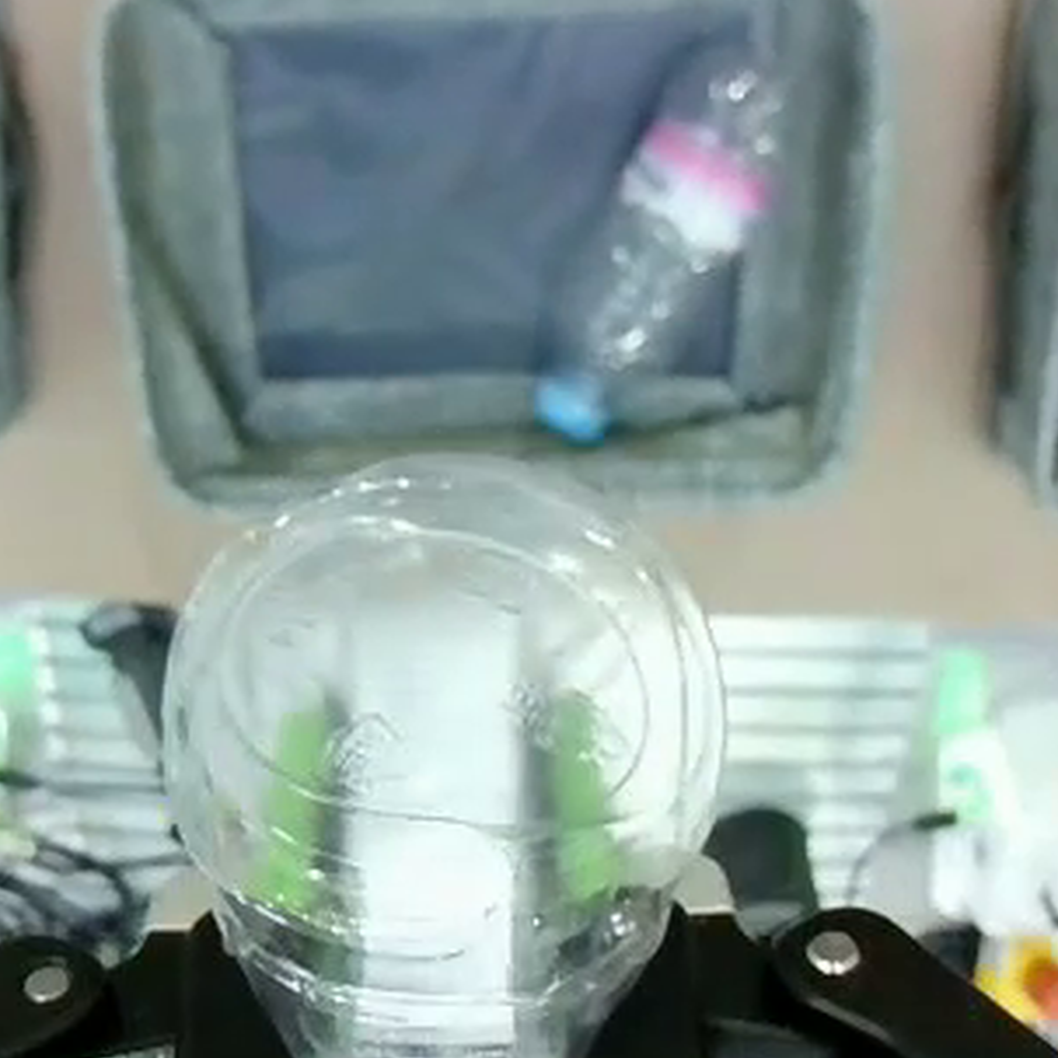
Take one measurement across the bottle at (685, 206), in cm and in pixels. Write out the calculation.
Real size ≈ 17.4 cm
Edges: (565, 438), (761, 60)
Size in pixels = √((761 - 565)² + (438 - 60)²) = 426 px
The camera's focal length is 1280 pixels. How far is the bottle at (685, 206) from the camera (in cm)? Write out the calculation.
Depth = focal length × real size / size in pixels = 1280 × 17.4 / 426 = 52.3 cm
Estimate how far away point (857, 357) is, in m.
0.468
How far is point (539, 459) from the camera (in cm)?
52.8
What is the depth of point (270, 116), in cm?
51.7
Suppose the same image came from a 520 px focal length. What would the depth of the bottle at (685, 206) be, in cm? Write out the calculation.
Depth = focal length × real size / size in pixels = 520 × 17.4 / 426 = 21.2 cm
